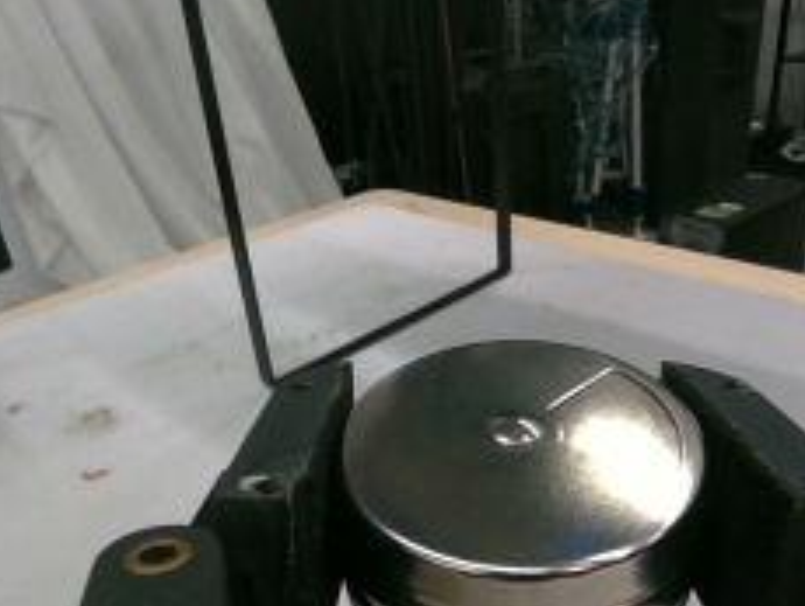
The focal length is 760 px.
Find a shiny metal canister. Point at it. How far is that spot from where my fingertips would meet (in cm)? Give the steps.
Where the fingertips would meet: pixel (497, 424), depth ≈ 11.2 cm
Shiny metal canister: pixel (523, 446), depth ≈ 8.3 cm
Forward = object depth - fingertip depth = 8.3 - 11.2 = -2.9 cm
Right of the fingertips ≈ 0.1 cm
Down from the fingertips ≈ 0.1 cm
Distance = √(forward² + right² + down²) = √((-2.9)² + 0.1² + 0.1²) = 2.9 cm
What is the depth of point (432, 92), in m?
1.42
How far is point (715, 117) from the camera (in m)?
2.28
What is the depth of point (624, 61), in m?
2.27
